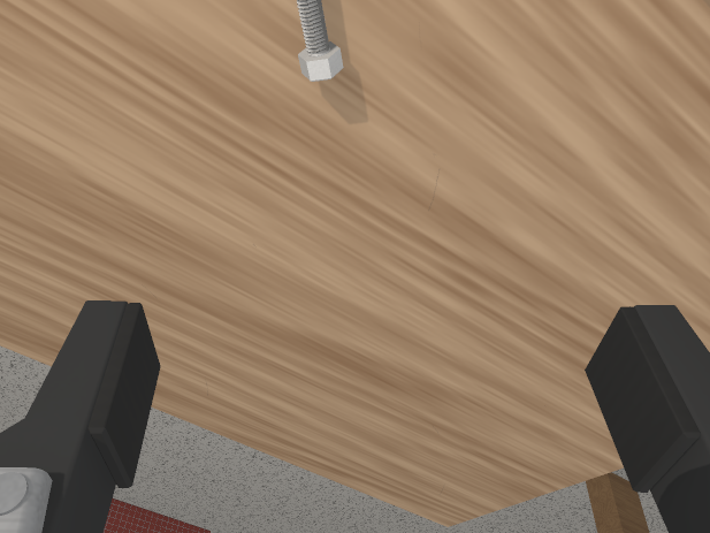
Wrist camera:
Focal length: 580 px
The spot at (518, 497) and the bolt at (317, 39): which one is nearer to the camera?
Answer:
The bolt at (317, 39) sits closer.
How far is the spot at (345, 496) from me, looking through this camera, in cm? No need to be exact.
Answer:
It's roughly 260 cm from the lens.
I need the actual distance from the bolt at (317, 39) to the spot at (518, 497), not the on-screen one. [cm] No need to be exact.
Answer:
My estimate is 38 cm.
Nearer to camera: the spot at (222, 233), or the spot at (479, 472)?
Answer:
That would be the spot at (222, 233).
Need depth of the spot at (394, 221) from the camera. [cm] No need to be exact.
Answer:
About 25 cm from the camera.
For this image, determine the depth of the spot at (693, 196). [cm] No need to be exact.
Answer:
24 cm from the camera.
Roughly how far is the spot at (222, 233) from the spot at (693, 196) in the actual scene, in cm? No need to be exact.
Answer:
~19 cm
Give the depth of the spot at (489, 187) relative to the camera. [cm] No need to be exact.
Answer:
Approximately 24 cm.
